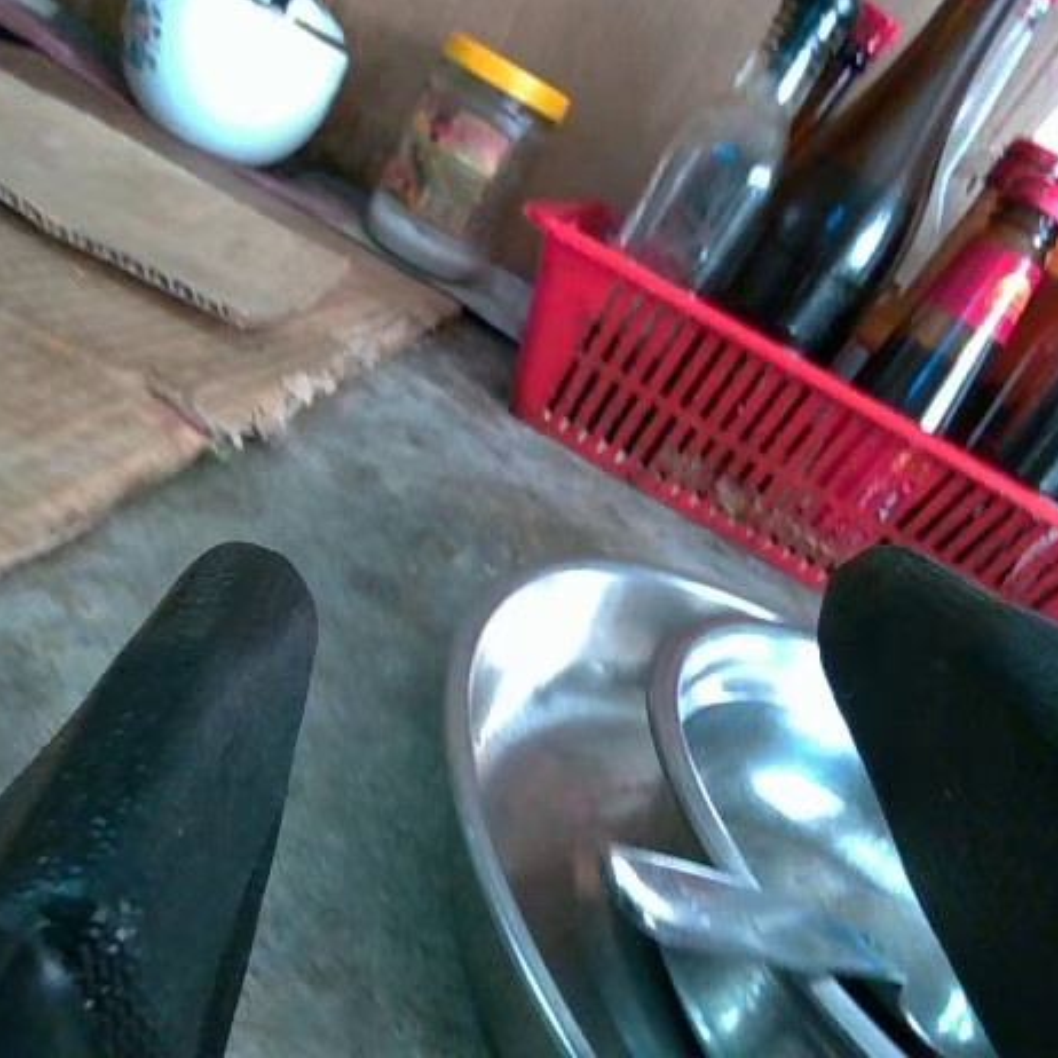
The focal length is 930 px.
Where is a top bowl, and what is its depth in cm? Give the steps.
Pixel: (239, 74)
Opposite edges: (123, 39), (334, 92)
Size in the image = √((334 - 123)² + (92 - 39)²) = 218 px
True size ≈ 10.9 cm
Depth = focal length × true size / size in the image = 930 × 10.9 / 218 = 46.5 cm
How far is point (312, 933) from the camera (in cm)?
13.8
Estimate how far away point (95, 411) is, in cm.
21.8
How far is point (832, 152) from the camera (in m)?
0.382
